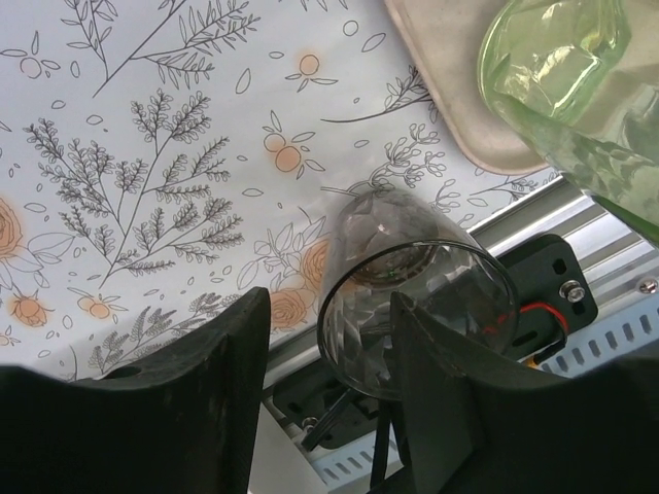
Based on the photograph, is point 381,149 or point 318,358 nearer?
point 381,149

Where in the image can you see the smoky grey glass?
(412, 293)

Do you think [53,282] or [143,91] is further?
[53,282]

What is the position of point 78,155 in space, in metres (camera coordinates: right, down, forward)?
(-0.115, -0.043, 0.185)

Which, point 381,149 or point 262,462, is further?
point 262,462

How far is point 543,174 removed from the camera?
0.20 meters

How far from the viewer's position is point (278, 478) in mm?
241

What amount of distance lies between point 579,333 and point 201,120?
25.5 centimetres

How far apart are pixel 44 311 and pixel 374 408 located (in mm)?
208

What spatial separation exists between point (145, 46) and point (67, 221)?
96 mm

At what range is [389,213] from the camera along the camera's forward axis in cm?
16.5

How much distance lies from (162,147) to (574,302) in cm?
23.5

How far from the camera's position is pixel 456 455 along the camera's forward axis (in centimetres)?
6.9

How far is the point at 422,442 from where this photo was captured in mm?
92

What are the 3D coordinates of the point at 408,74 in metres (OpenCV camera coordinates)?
(0.036, -0.076, 0.176)

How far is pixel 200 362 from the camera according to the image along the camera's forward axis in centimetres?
7.9

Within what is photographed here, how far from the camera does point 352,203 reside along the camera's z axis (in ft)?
0.66

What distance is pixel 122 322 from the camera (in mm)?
232
